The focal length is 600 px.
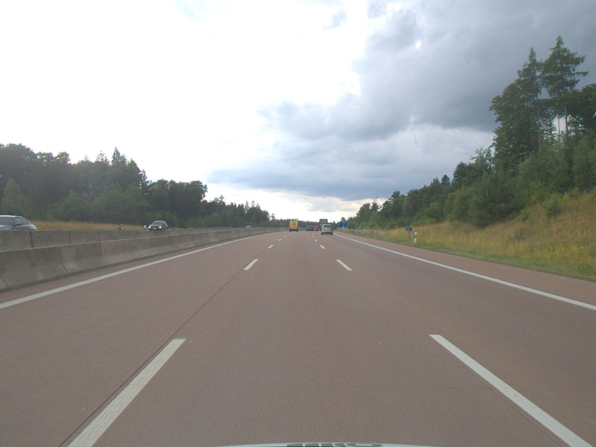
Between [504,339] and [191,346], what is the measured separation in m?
4.16

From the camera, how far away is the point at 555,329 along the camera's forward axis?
29.4 feet

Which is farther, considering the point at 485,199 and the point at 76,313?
the point at 485,199

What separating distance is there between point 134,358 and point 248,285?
26.4 feet

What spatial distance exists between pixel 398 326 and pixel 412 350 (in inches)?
66.3

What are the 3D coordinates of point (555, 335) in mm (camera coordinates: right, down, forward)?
(3665, 1515, 8549)

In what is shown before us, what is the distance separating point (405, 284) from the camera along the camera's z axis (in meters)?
15.3

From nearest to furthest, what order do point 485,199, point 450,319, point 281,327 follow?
point 281,327
point 450,319
point 485,199

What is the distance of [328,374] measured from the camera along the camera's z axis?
613 cm

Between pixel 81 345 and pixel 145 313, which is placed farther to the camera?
pixel 145 313

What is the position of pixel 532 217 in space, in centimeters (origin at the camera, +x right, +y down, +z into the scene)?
(1499, -35, 3839)

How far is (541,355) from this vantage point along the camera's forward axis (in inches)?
282

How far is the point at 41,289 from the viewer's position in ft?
44.0

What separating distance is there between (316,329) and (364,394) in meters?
3.40

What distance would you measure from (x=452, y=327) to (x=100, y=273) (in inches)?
463

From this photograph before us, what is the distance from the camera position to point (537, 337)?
831cm

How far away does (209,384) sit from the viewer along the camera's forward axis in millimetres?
5772

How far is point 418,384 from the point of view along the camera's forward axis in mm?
5807

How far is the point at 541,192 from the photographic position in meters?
46.3

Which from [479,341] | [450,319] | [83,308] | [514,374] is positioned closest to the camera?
[514,374]

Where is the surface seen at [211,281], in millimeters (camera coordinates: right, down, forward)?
(-2278, 1439, 15843)

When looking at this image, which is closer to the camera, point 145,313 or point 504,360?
point 504,360

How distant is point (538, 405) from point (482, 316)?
505cm
